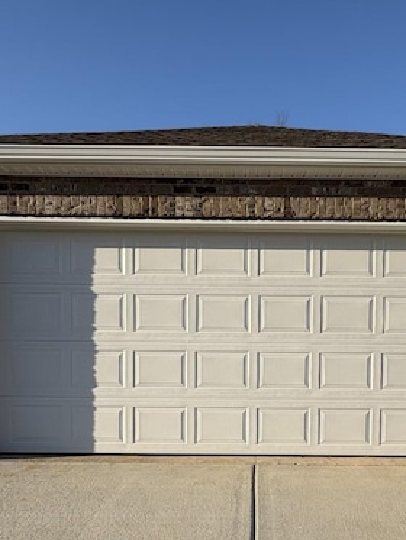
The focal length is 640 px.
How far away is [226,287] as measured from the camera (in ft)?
22.1

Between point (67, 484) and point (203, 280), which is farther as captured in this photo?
point (203, 280)

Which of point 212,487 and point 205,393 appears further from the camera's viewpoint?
point 205,393

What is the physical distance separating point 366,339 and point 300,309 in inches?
29.6

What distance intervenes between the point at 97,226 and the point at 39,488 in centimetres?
270

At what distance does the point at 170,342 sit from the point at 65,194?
70.9 inches

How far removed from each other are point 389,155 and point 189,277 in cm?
230

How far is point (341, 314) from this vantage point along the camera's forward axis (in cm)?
661

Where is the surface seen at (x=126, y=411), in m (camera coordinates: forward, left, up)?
(6.71, 0.80, -1.50)

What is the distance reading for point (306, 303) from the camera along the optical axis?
6654 mm

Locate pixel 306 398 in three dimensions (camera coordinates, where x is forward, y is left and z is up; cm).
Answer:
(657, -109, -135)

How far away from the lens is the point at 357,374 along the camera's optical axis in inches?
257

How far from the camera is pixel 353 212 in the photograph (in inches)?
257

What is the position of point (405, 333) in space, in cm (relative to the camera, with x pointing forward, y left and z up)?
(653, -211, -66)

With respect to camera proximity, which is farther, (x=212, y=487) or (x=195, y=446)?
(x=195, y=446)

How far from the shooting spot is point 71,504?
501 cm

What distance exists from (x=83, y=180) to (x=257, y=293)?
2.07 m

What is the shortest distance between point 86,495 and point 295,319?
2769mm

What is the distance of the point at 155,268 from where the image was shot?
268 inches

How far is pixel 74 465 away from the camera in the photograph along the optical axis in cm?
631

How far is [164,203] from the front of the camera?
6.69 meters
